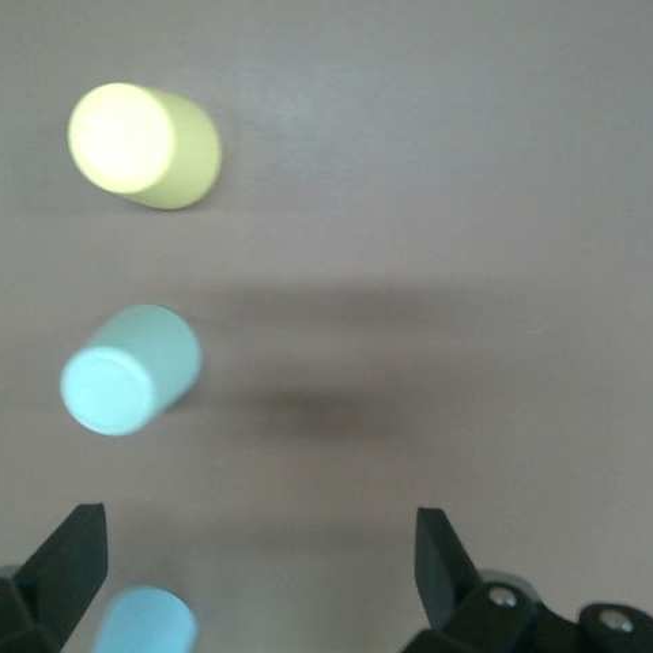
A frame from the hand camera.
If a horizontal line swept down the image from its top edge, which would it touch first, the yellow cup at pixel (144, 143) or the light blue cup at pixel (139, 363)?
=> the yellow cup
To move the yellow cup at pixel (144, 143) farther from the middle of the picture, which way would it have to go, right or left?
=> left
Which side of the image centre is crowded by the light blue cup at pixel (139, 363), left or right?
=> left
